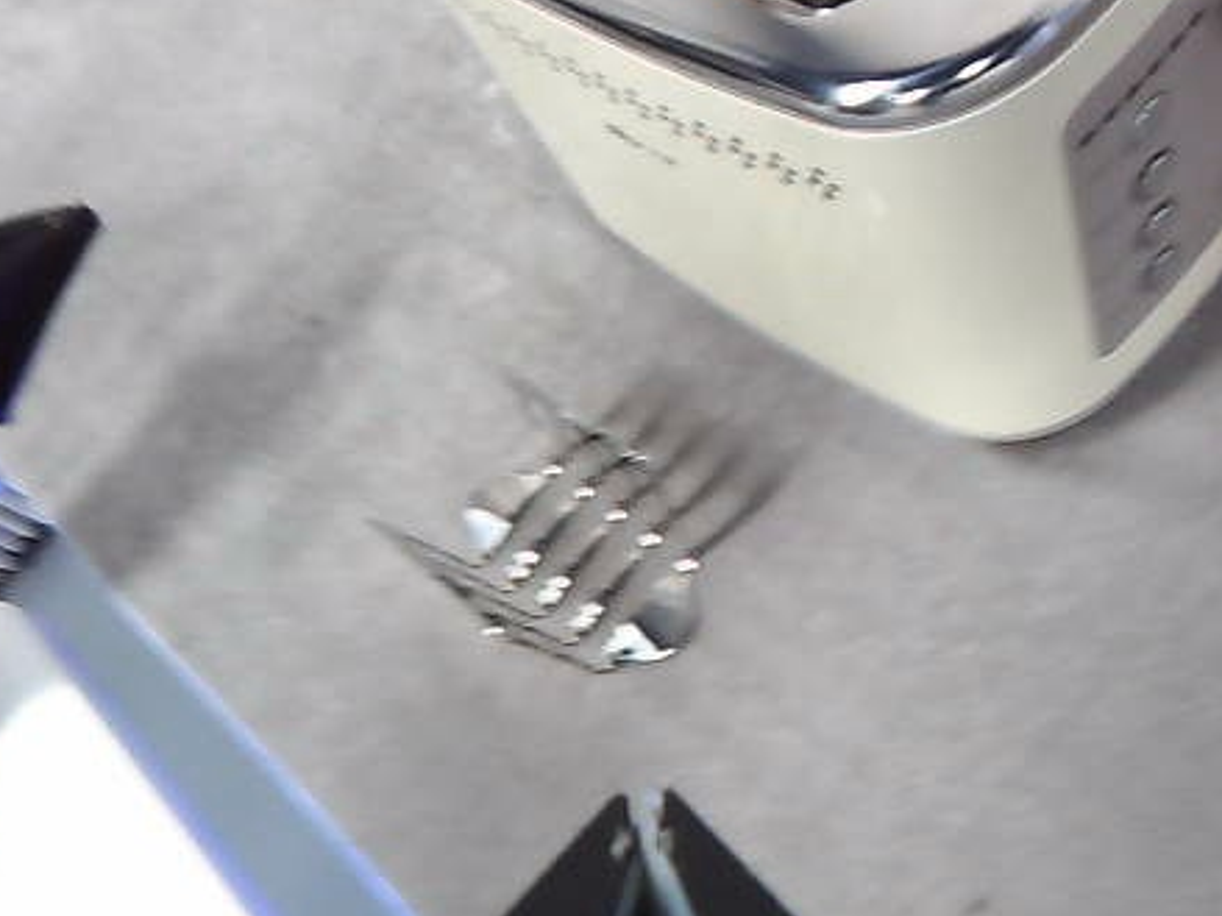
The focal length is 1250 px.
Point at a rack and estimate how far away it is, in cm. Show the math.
Position in the image: (583, 547)
Opposite edges: (503, 638), (638, 398)
Apparent size = sqrt((638 - 503)^2 + (638 - 398)^2) = 275 px
True size: about 10.9 cm
Depth = focal length * true size / apparent size = 1250 * 10.9 / 275 = 49.5 cm
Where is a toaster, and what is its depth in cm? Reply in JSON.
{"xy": [903, 146], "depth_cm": 28.2}
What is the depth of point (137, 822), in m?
0.52
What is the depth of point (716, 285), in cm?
45.8
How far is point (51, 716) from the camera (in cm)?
56.6
